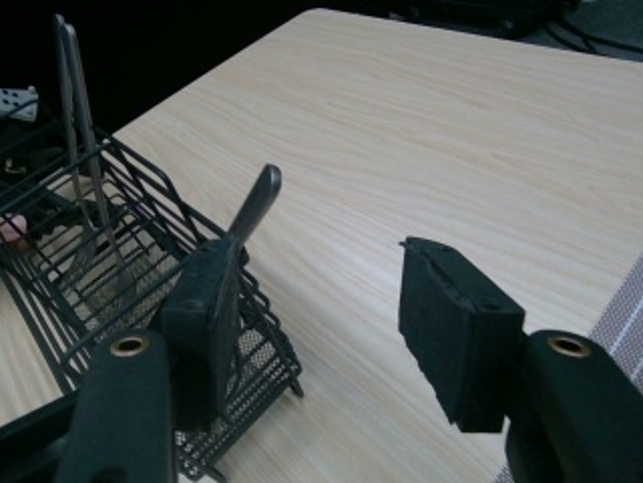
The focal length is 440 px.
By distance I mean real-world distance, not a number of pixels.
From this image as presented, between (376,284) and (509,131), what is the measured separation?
0.621 ft

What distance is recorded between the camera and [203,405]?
0.074 metres

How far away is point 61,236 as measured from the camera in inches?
15.04

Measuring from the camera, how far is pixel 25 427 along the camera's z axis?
5.9cm

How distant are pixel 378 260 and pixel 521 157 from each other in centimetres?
14.9

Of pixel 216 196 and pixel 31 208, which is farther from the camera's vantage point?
pixel 216 196

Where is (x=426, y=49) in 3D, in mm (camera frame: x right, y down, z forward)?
(116, -214, 497)

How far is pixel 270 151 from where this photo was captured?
16.57 inches

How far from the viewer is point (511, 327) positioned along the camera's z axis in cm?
7.3

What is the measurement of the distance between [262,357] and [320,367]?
0.126 ft

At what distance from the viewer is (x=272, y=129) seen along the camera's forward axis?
1.460 ft

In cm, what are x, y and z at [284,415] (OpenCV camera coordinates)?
(-2.2, 10.2, 25.4)

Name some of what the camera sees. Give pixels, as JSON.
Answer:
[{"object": "basket", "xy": [129, 292]}, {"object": "handle", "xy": [256, 206]}]

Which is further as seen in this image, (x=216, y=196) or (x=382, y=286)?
(x=216, y=196)

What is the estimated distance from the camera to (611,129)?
0.365m

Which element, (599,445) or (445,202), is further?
(445,202)

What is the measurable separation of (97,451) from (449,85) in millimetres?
458

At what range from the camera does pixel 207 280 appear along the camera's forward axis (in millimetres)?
80
